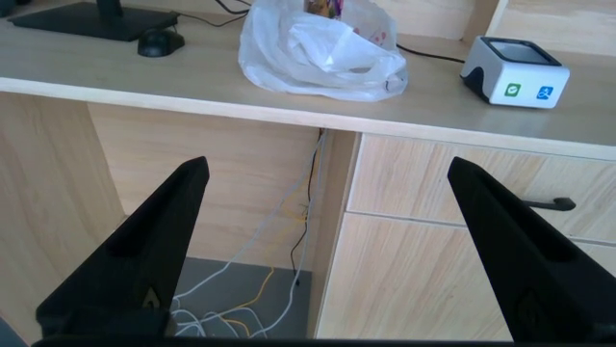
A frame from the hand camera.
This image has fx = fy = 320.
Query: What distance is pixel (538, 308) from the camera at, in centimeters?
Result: 8 centimeters
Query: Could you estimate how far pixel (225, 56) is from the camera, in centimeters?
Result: 50 centimeters
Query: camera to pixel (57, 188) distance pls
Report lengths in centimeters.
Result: 85 centimeters
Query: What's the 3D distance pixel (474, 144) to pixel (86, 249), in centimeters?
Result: 115 centimeters
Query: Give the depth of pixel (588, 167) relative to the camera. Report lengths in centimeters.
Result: 39 centimeters
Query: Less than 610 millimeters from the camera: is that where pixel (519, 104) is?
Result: yes
